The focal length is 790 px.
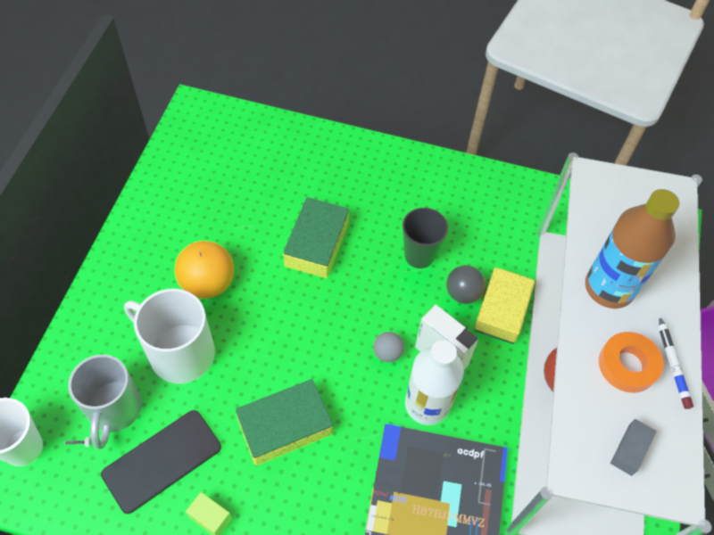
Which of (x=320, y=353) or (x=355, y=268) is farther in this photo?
(x=355, y=268)

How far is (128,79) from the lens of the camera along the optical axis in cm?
138.3

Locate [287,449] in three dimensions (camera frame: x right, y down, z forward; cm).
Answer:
(-8.9, 23.6, 101.9)

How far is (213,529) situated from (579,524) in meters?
0.455

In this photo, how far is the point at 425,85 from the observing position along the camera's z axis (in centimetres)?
246.2

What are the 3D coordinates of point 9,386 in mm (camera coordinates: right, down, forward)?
(-551, 189, 1248)

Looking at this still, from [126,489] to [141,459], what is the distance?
1.62 inches

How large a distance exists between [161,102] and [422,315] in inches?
60.46

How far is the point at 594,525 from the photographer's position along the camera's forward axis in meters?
0.992

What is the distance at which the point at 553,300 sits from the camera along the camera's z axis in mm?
1154

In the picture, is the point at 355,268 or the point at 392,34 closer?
the point at 355,268

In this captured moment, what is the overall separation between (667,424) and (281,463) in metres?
0.474

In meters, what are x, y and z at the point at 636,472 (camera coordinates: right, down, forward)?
(0.299, 0.219, 0.841)

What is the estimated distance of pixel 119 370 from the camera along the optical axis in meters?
1.028

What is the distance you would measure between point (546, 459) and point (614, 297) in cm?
25.1

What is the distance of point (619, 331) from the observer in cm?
92.6

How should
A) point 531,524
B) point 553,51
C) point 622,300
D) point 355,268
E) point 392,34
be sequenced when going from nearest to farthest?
point 622,300
point 531,524
point 355,268
point 553,51
point 392,34

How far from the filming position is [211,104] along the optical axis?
133.0cm

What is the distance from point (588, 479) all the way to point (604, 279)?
0.740 feet

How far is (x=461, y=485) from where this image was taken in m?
1.004

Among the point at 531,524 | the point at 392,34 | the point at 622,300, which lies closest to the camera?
the point at 622,300

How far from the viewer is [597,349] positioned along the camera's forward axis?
913 millimetres
